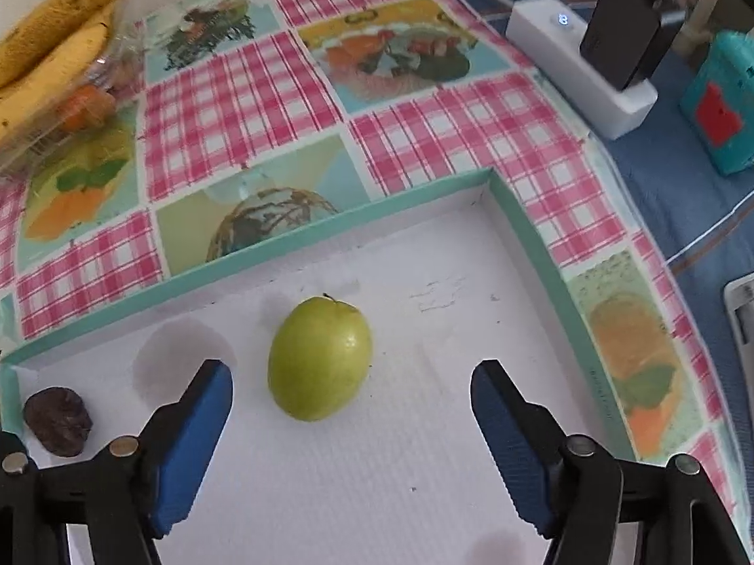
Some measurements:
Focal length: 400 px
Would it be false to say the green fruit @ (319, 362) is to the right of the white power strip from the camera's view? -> Yes
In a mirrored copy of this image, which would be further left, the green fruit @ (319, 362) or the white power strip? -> The white power strip
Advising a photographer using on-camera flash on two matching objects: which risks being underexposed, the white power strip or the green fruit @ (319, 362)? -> The white power strip
